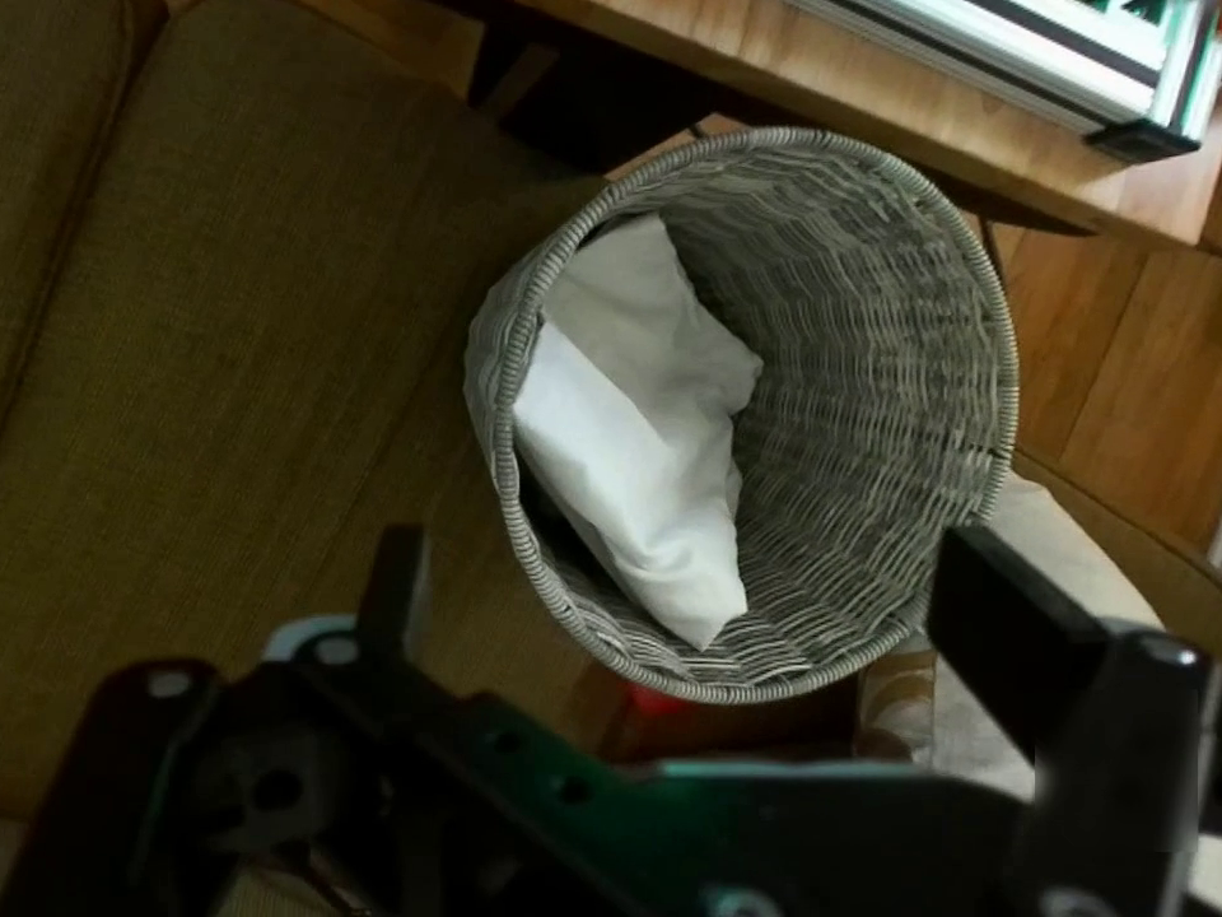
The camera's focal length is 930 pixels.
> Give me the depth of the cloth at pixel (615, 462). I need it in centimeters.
46 cm
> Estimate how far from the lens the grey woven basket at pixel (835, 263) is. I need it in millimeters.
530 mm
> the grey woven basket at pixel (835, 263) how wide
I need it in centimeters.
27 cm
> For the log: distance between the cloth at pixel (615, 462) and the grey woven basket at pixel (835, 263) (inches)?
7 in
